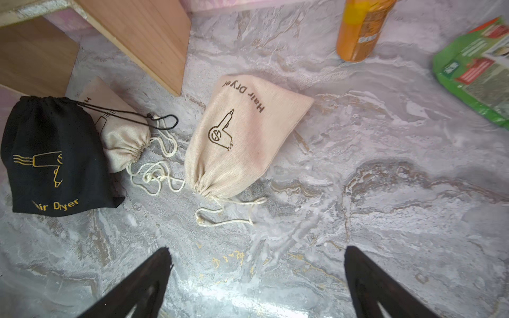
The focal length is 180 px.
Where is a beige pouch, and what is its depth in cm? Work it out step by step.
Position in the image: (253, 114)
Endpoints: (202, 225), (269, 82)
Size in the image = sqrt((269 - 202)**2 + (225 - 82)**2) = 158 px
Actual size ~ 26.8 cm
Distance = focal length * actual size / size in the image = 180 * 26.8 / 158 = 30.5 cm
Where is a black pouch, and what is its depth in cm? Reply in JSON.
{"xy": [53, 159], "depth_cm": 32.2}
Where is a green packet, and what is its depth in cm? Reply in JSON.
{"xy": [464, 77], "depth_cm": 27.7}
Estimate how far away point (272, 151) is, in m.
0.28
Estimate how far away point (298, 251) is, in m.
0.28
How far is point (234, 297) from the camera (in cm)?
29.2
